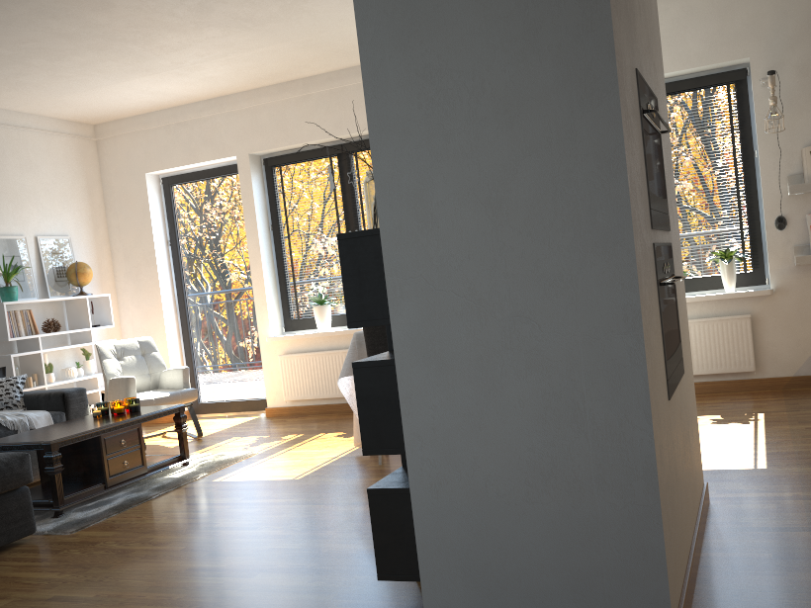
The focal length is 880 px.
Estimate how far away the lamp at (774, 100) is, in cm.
578.8
